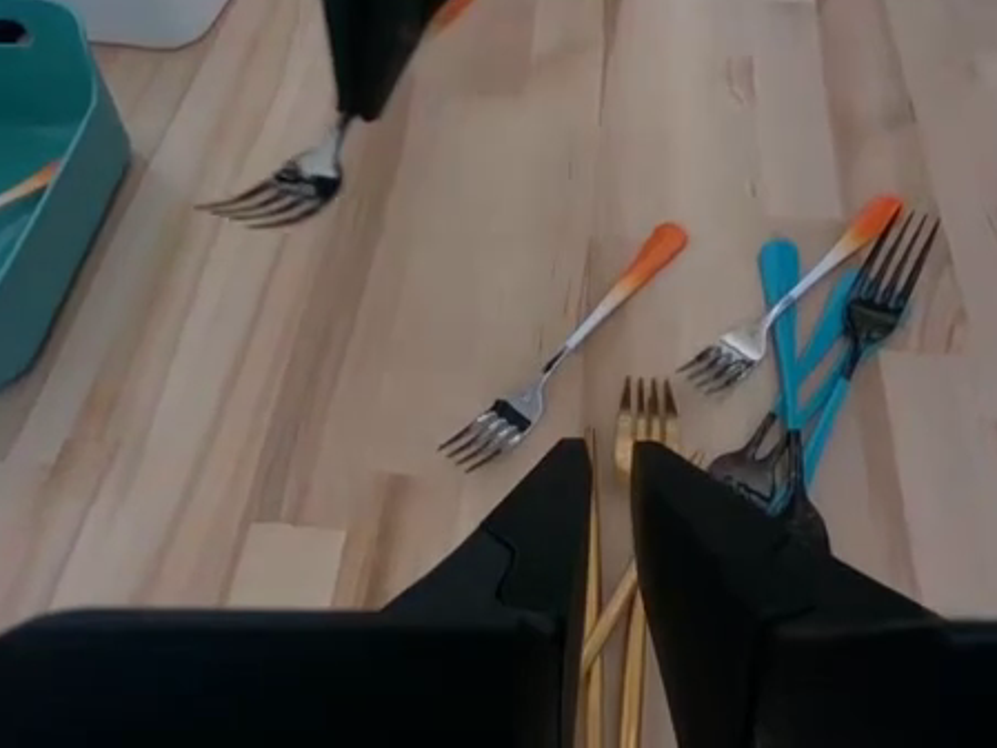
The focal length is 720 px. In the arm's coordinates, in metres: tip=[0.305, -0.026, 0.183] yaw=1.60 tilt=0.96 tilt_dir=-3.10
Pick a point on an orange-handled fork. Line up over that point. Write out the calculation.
Orange-handled fork: at (560, 360)
Spot straight below the gripper: (587, 700)
Gap right in the image ≈ -0.010 m
Gap up in the image ≈ 0.144 m
Image right, in the arm's axes = (cos(yaw), sin(yaw)) = (cos(1.60), sin(1.60)) = (-0.029, 1.000)
Image up, in the arm's axes = (-sin(yaw), cos(yaw)) = (-1.000, -0.029)
Move = gap right * image right + gap up * image up = -0.010 * (-0.029, 1.000) + 0.144 * (-1.000, -0.029) = (-0.144, -0.014) m
Goal = tip + move = (0.305, -0.026) + (-0.144, -0.014) = (0.161, -0.040) m
Distance to move = sqrt((-0.144)^2 + (-0.014)^2) = 0.145 m
Lined up before the move (within 0.02 m)? 0.145 >= 0.02, so no
